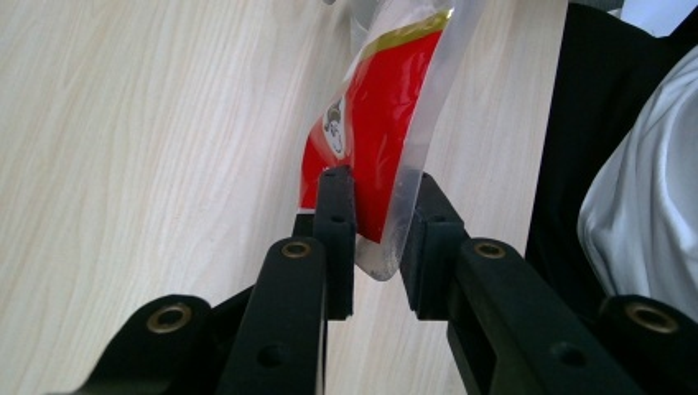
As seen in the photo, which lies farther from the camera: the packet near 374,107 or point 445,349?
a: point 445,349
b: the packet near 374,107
a
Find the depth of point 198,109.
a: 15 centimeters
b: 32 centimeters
b
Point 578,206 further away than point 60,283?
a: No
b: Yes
b
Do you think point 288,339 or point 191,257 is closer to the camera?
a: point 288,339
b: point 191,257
a
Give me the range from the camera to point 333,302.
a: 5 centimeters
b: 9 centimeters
b
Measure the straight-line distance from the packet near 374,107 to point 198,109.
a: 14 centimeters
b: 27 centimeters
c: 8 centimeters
b
